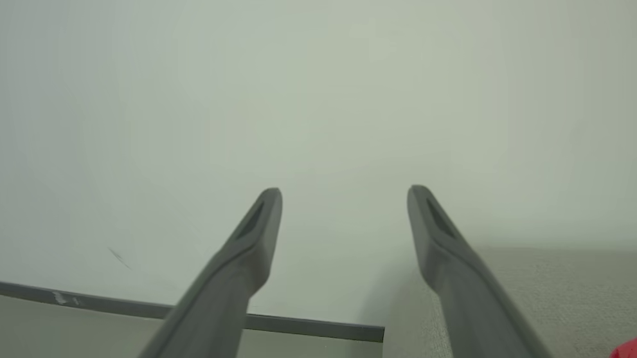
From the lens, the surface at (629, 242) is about 17.6 inches away.
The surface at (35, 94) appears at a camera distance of 19.8 inches.
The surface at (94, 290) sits 28.2 inches from the camera.
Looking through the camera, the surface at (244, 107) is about 18.0 inches away.
